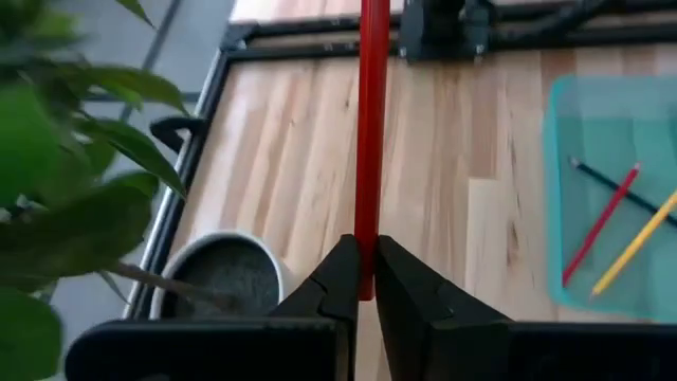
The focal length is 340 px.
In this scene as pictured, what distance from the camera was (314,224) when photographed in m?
0.464

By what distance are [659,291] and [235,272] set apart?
16.81 inches

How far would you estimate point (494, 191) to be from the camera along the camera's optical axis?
0.422 m

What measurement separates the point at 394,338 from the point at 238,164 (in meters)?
0.492

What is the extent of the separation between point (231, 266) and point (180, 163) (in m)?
0.278

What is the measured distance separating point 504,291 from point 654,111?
0.936 feet

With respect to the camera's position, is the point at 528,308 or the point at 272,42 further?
the point at 272,42

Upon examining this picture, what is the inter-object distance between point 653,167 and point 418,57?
1.050 feet

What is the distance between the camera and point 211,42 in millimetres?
2050

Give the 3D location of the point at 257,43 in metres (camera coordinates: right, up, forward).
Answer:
(-0.151, 0.270, 0.617)

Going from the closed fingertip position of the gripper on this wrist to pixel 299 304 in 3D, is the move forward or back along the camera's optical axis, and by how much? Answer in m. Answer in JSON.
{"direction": "back", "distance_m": 0.046}

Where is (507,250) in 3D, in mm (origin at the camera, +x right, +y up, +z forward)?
(192, -66, 393)

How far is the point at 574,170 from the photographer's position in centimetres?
40.7

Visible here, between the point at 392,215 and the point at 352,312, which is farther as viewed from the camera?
the point at 392,215

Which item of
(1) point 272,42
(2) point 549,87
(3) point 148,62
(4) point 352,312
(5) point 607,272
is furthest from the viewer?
(3) point 148,62

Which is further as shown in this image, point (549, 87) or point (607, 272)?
point (549, 87)

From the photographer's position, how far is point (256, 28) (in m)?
0.614

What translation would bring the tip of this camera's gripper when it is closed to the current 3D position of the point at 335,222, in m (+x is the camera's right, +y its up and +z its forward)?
(-0.017, -0.020, 0.348)

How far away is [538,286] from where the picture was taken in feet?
1.216

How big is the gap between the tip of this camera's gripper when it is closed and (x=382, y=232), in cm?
33.3

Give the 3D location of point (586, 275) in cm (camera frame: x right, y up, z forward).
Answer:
(26.3, -8.8, 36.3)

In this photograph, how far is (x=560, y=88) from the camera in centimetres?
39.3

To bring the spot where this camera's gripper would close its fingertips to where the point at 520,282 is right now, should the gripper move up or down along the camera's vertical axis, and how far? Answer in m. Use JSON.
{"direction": "down", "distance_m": 0.079}

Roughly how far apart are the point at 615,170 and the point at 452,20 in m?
0.281

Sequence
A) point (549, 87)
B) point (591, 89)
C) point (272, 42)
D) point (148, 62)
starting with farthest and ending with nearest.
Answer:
point (148, 62) → point (272, 42) → point (549, 87) → point (591, 89)

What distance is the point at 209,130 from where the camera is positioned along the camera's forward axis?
575 mm

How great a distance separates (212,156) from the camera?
0.554 metres
